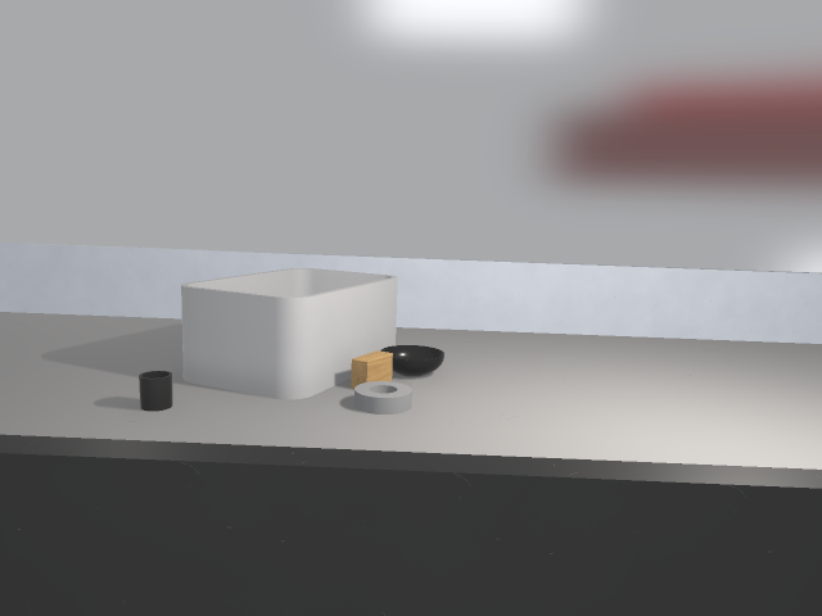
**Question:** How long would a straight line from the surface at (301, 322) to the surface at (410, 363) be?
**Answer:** 6.5 in.

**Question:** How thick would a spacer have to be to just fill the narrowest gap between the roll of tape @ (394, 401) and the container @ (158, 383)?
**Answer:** 7.8 in.

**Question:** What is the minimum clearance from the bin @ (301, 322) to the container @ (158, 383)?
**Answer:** 2.8 in.

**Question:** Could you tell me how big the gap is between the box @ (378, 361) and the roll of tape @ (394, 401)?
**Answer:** 0.8 in.

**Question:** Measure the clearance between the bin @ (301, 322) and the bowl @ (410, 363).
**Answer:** 0.6 in.

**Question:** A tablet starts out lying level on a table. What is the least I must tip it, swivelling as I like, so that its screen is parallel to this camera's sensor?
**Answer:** 81°.

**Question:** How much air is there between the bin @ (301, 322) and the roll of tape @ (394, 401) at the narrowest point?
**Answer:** 2.1 in.

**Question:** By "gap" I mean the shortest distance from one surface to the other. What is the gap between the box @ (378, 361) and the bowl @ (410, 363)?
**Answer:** 0.4 in.

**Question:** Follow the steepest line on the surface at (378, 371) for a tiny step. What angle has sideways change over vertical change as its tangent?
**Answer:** 0°.

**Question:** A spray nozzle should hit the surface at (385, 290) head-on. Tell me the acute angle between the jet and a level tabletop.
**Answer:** 0°.

